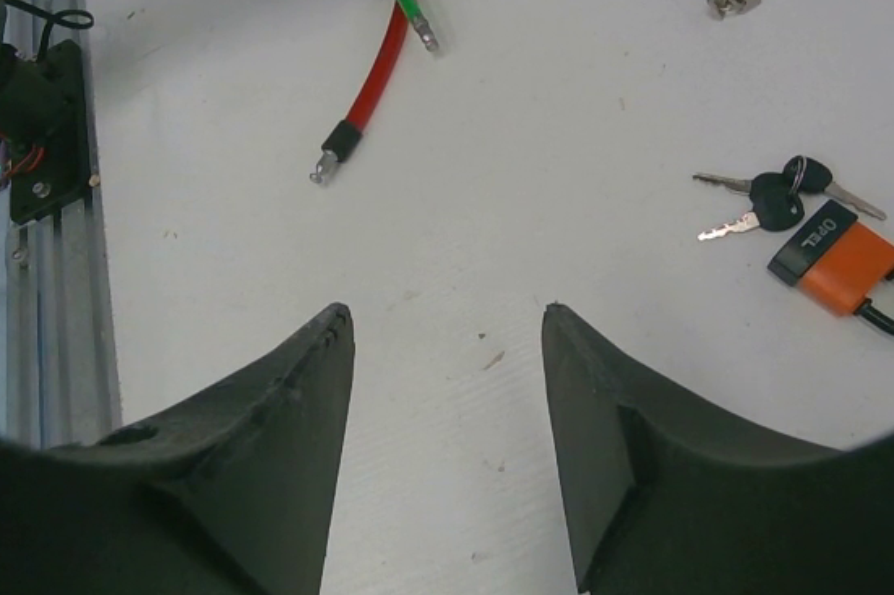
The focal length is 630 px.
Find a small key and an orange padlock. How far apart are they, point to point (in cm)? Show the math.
Small key: pixel (818, 180), depth ≈ 33.4 cm
Orange padlock: pixel (836, 258), depth ≈ 29.9 cm
Difference in the image plane ≈ 4.2 cm
Depth difference = 33.4 - 29.9 = 3.5 cm
Total distance = √(difference in the image plane² + depth difference²) = √(4.2² + 3.5²) = 5.5 cm
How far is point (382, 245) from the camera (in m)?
0.403
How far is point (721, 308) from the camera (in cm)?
32.7
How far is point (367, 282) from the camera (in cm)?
39.3
